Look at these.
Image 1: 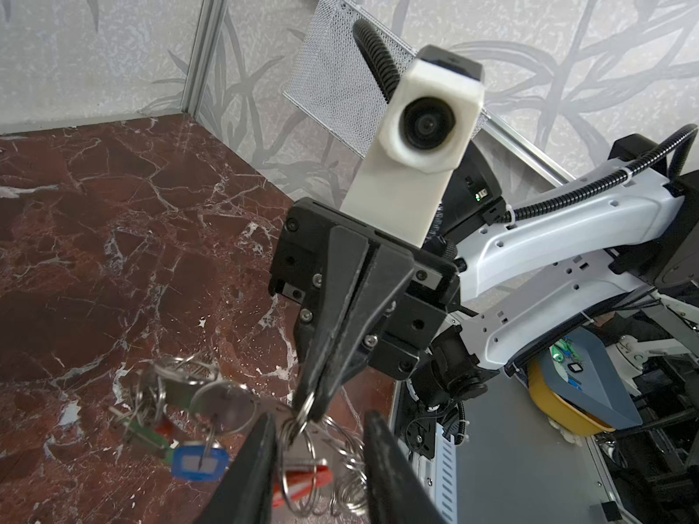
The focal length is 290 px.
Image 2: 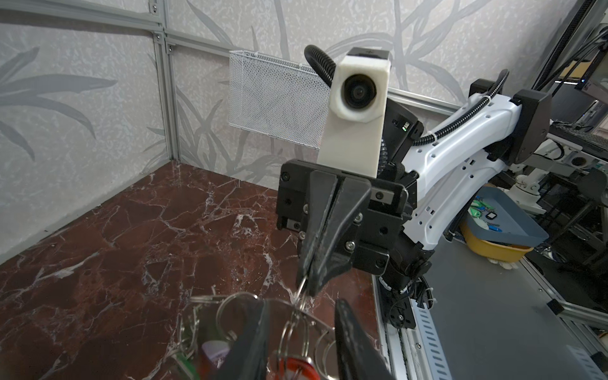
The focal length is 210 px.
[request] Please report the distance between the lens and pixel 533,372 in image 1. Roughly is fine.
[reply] Somewhere near 75cm.
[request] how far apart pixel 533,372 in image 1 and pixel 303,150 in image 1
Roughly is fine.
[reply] It's about 75cm.
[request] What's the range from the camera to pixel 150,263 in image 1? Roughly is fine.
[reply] 40cm or so.
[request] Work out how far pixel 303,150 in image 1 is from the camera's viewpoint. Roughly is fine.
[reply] 74cm, roughly.
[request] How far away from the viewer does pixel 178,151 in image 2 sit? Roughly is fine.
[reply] 81cm from the camera.
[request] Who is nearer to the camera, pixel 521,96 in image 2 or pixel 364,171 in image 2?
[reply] I'd say pixel 364,171 in image 2.
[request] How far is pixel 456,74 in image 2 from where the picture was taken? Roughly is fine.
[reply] The camera is 58cm from pixel 456,74 in image 2.
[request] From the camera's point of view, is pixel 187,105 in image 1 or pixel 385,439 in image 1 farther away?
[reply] Pixel 187,105 in image 1 sits farther back.
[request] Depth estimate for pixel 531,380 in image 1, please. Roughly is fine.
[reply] I'd say 76cm.
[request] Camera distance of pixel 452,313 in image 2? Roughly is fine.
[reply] Close to 50cm.
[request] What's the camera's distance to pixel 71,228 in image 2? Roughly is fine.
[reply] Depth: 47cm.
